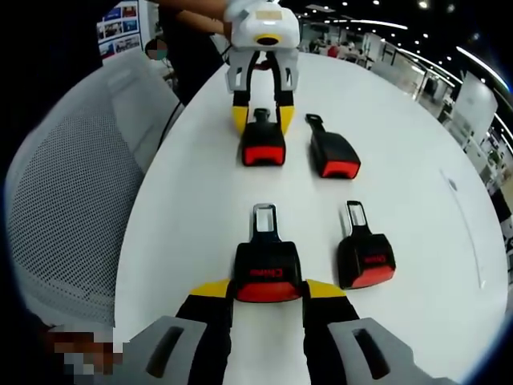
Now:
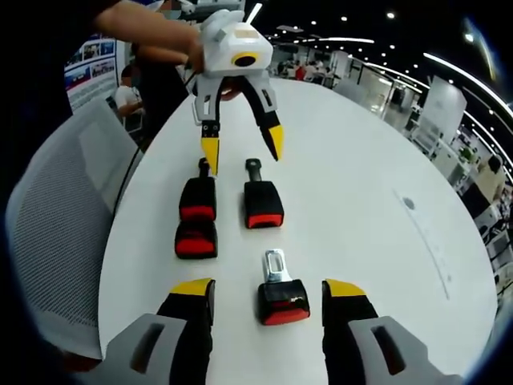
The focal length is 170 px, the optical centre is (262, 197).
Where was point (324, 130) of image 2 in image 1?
[371, 102]
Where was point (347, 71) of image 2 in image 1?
[380, 55]
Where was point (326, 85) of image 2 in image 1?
[361, 65]
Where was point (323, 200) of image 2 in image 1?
[385, 162]
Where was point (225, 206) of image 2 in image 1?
[290, 155]
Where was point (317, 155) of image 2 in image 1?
[371, 122]
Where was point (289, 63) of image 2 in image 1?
[320, 42]
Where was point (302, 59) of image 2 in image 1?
[333, 40]
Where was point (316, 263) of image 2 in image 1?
[387, 222]
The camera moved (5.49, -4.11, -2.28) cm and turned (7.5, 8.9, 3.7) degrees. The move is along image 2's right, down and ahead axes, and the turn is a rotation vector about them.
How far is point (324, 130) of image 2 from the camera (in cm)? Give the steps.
Same point in image 1: (371, 102)
Lens distortion: too large to triangulate
Estimated depth ≈ 48.6 cm
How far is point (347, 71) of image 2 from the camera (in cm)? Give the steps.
Same point in image 1: (380, 55)
Lens distortion: too large to triangulate
Estimated depth ≈ 389.4 cm
